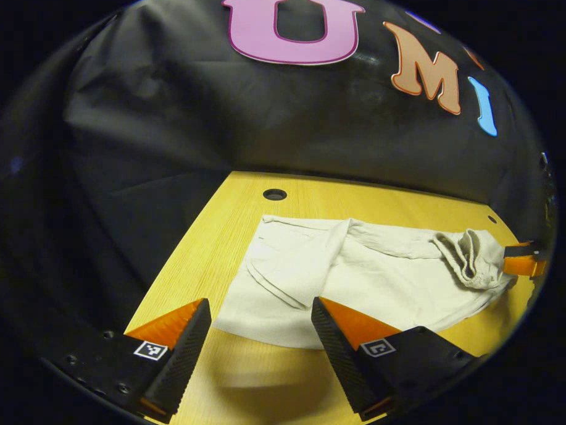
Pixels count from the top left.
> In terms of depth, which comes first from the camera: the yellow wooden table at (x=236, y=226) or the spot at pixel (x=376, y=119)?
yellow wooden table at (x=236, y=226)
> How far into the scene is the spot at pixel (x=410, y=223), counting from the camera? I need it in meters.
0.379
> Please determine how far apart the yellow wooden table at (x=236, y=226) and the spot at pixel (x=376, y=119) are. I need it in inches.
17.1
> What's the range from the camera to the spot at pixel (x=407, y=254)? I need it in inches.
11.0
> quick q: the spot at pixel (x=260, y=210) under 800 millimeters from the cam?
yes
